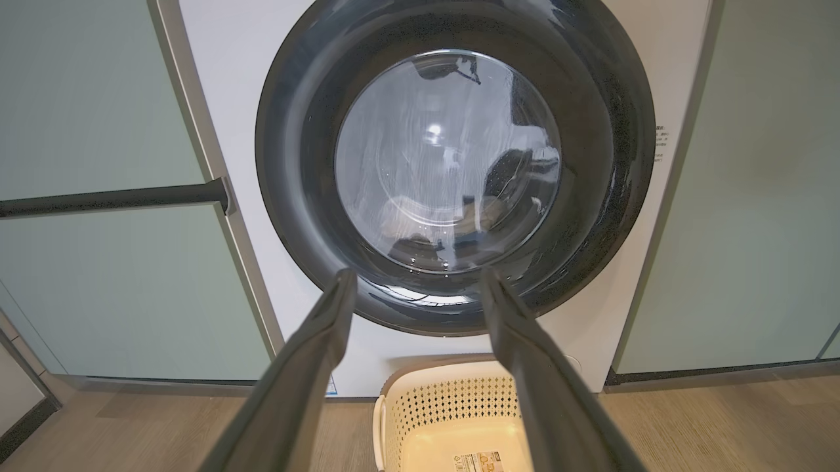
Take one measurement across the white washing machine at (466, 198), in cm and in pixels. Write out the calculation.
Actual span ≈ 59.6 cm
Edge pixels: (236, 198), (661, 198)
Span in the image = 661 − 236 = 425 px
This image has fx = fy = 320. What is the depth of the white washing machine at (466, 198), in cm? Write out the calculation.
Distance = focal length × actual span ÷ span in the image = 320 × 59.6 ÷ 425 = 44.9 cm
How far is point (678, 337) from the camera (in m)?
0.549
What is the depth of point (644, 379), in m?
0.645
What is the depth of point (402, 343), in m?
0.583
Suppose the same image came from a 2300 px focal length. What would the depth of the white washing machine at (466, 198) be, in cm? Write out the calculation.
Distance = focal length × actual span ÷ span in the image = 2300 × 59.6 ÷ 425 = 322.5 cm
